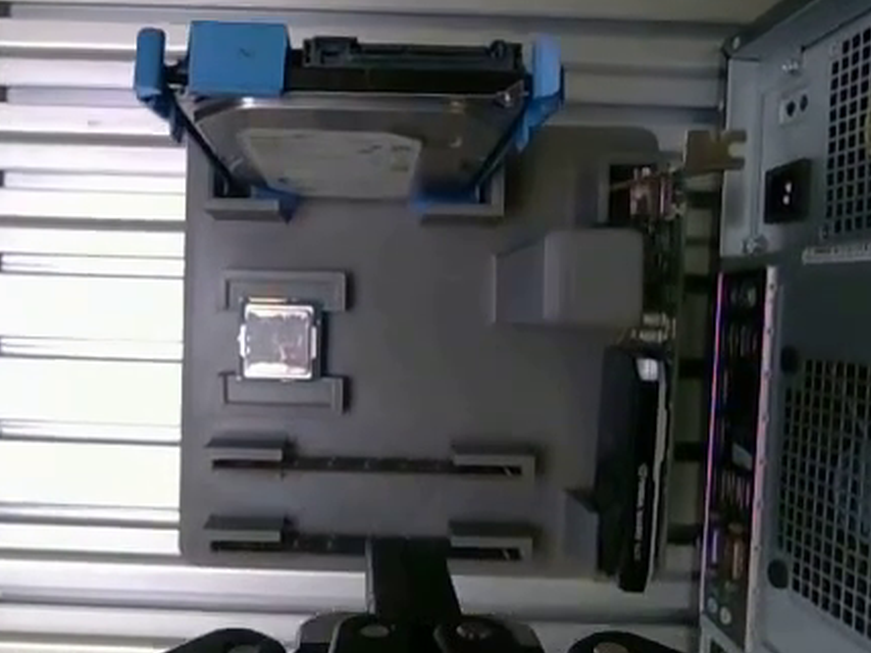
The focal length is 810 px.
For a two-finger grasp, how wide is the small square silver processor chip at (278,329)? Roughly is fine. 4 centimeters
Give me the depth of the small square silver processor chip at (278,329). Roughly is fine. 36 centimeters
